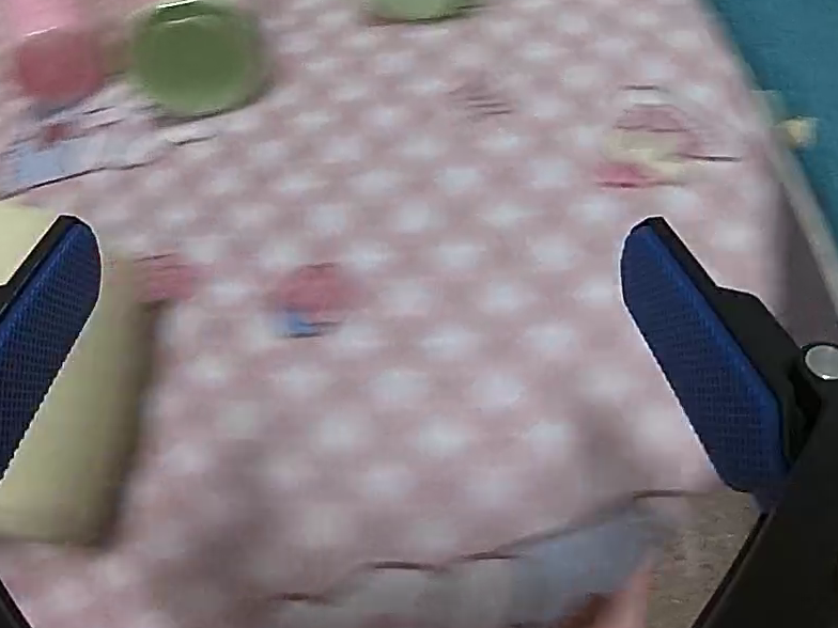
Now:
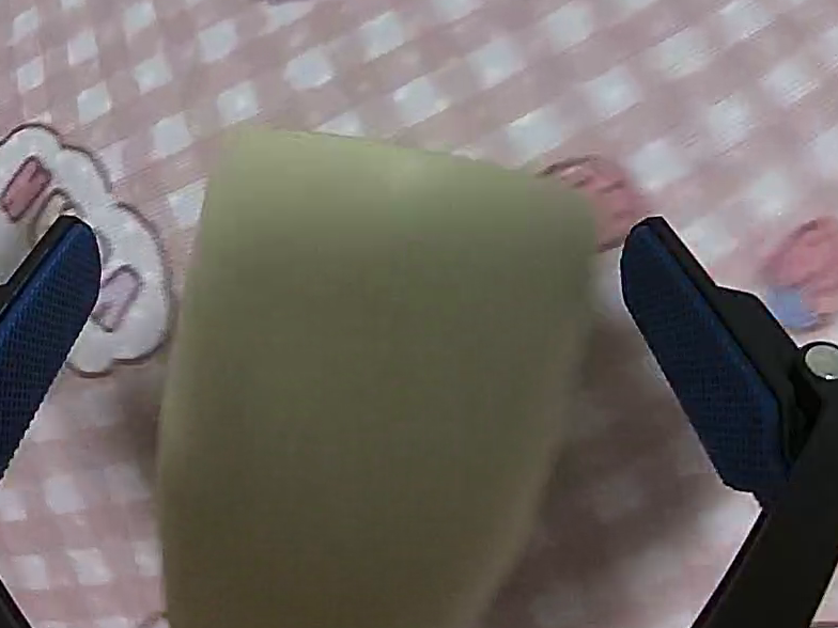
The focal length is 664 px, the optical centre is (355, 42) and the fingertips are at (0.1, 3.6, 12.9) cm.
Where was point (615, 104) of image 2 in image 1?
[179, 219]
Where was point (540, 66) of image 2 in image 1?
[138, 206]
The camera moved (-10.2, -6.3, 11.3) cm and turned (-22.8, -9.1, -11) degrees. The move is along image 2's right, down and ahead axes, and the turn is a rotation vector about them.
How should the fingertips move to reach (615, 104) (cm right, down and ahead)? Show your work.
Match in image 1: (179, 219)
Lens distortion: too large to triangulate
Depth by eye ≈ 16.8 cm
Right of the camera ≈ 7.0 cm
Down from the camera ≈ 1.7 cm
Offset = (right, down, depth) − fingertips = (7.0, 1.7, 16.8) − (0.1, 3.6, 12.9) = (6.9, -1.9, 3.9) cm
Between the fingers? no
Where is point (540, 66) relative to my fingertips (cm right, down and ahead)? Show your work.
Match in image 1: (138, 206)
Lens distortion: too large to triangulate
Depth by eye ≈ 17.8 cm
Right of the camera ≈ 5.1 cm
Down from the camera ≈ 0.7 cm
Offset = (right, down, depth) − fingertips = (5.1, 0.7, 17.8) − (0.1, 3.6, 12.9) = (5.0, -2.9, 4.9) cm
Between the fingers? no
